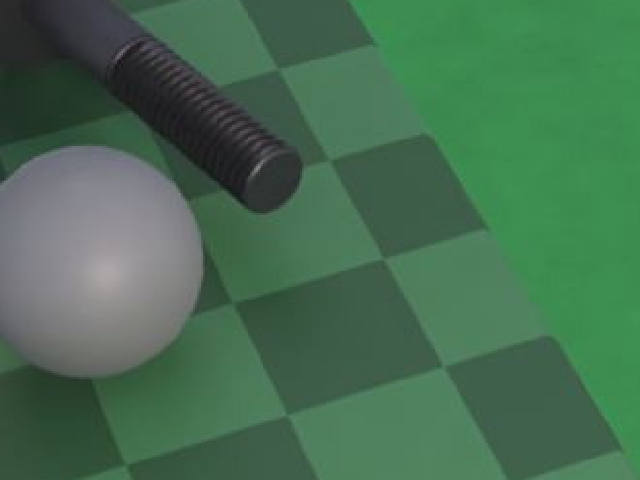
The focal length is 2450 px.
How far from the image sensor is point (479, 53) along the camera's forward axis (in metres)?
2.02

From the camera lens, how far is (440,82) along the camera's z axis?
1998 mm

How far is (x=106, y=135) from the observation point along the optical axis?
679 mm

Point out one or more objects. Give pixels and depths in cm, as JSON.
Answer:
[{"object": "bolt", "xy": [63, 6], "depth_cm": 66.9}, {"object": "ball", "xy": [86, 262], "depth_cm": 57.4}]

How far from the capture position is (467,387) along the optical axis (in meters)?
0.60
